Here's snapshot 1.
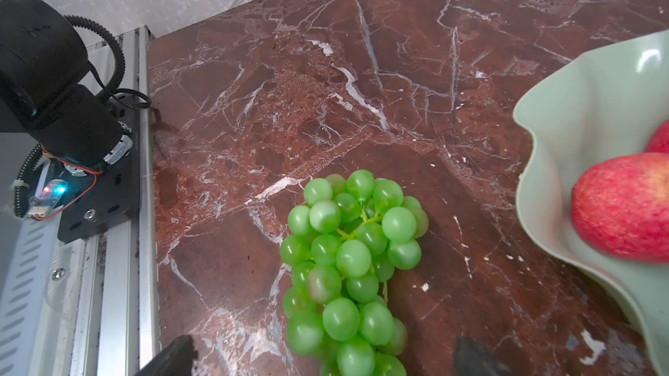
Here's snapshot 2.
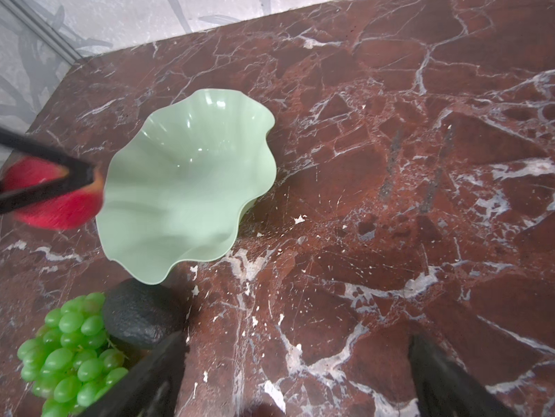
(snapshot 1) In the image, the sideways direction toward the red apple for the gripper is right.
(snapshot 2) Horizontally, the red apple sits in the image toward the left.
